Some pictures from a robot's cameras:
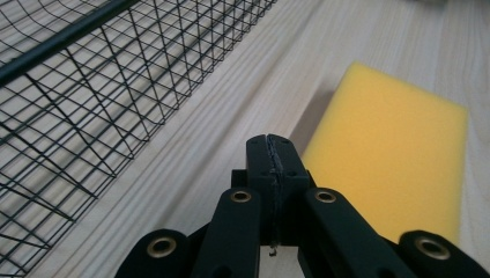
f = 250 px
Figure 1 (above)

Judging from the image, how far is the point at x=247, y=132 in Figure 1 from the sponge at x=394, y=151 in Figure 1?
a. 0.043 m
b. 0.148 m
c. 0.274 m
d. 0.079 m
d
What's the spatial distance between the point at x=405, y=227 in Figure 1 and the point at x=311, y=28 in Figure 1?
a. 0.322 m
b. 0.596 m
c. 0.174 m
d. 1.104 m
c
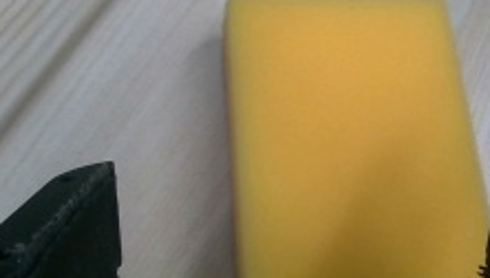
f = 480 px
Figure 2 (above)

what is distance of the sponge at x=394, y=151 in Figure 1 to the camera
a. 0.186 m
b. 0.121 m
b
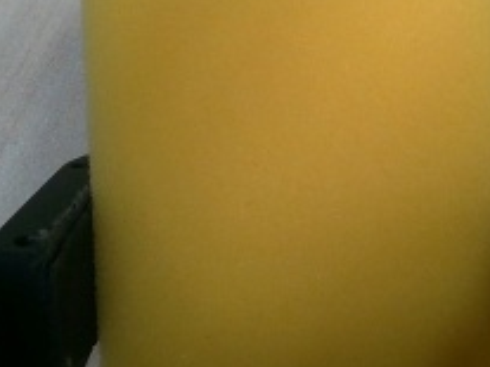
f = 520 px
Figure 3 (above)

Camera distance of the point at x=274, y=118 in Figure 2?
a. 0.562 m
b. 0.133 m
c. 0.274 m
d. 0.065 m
b
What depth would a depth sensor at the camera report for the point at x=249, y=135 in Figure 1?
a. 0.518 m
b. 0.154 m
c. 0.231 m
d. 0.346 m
b
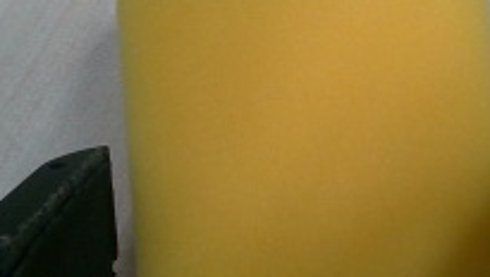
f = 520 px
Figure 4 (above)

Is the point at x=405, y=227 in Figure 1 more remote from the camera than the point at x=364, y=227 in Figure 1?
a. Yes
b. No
a
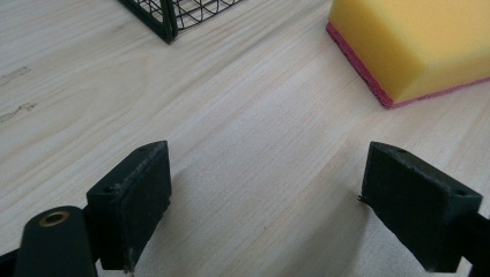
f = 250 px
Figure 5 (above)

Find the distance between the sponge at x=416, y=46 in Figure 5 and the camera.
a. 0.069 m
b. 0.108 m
b
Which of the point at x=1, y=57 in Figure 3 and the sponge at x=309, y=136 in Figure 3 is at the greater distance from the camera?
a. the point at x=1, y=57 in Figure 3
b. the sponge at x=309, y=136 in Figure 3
a
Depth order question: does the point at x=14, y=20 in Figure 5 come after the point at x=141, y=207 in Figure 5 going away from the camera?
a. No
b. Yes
b
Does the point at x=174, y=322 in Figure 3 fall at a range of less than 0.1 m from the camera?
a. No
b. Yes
b
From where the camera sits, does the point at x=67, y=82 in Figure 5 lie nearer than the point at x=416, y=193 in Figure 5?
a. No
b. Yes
a
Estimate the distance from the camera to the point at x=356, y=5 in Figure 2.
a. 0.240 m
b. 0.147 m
b
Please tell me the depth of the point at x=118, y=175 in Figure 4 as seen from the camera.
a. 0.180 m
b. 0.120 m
b
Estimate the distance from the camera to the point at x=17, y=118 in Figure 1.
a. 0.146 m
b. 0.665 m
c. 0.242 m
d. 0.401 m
a
